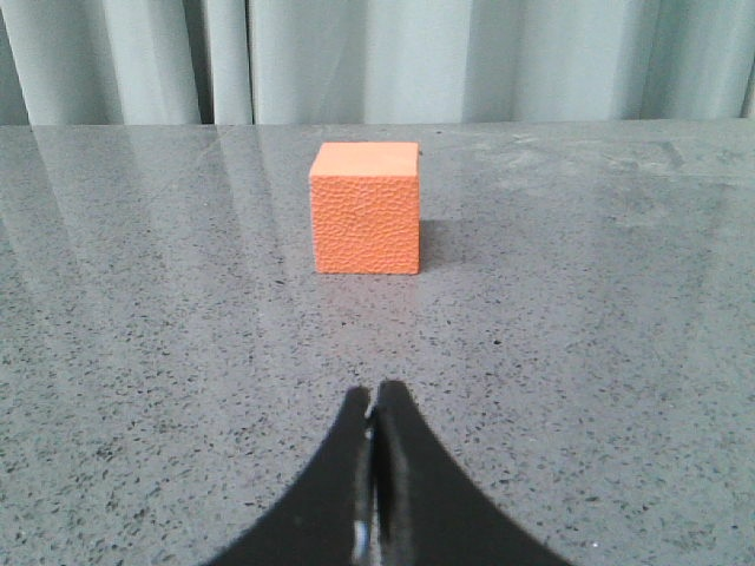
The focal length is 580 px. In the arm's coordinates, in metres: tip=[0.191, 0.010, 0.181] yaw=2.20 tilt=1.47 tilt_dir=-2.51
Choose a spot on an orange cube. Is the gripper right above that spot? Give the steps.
Orange cube: at (367, 209)
Where the gripper would land: below the image
Offset right in the image ≈ -0.009 m
Offset up in the image ≈ 0.207 m
Image right, in the arm's axes = (cos(yaw), sin(yaw)) = (cos(2.20), sin(2.20)) = (-0.589, 0.808)
Image up, in the arm's axes = (-sin(yaw), cos(yaw)) = (-0.808, -0.589)
Move = offset right × image right + offset up × image up = -0.009 × (-0.589, 0.808) + 0.207 × (-0.808, -0.589) = (-0.162, -0.129) m
New position = tip + move = (0.191, 0.010) + (-0.162, -0.129) = (0.029, -0.119) m
Distance to move = √((-0.162)² + (-0.129)²) = 0.207 m
Lined up (within 0.02 m)? 0.207 ≥ 0.02, so no
